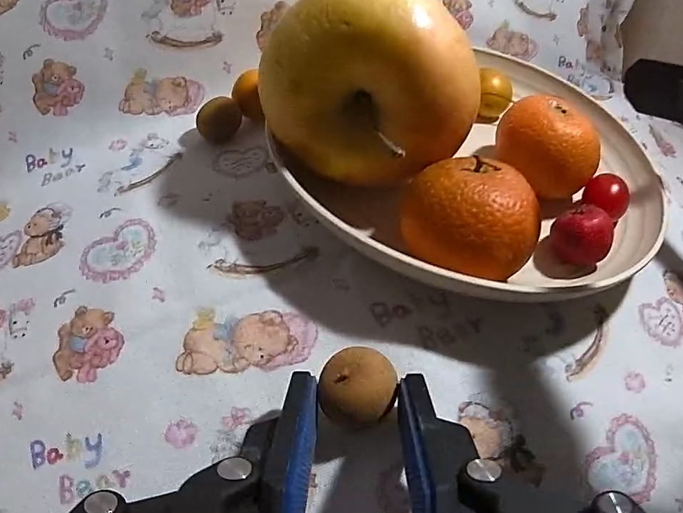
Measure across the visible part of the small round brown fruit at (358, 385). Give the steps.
Actual size: about 2.3 cm
Edge pixels: (358, 346), (358, 427)
Size in the image = 427 - 346 = 81 px
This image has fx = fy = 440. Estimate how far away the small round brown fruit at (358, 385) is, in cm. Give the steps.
Distance from the camera = focal length * actual size / size in the image = 440 * 2.3 / 81 = 12.5 cm
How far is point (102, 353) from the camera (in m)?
0.141
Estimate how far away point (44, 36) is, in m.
0.160
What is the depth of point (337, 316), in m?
0.155
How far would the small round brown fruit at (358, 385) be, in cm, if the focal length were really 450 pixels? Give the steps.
Distance from the camera = focal length * actual size / size in the image = 450 * 2.3 / 81 = 12.8 cm
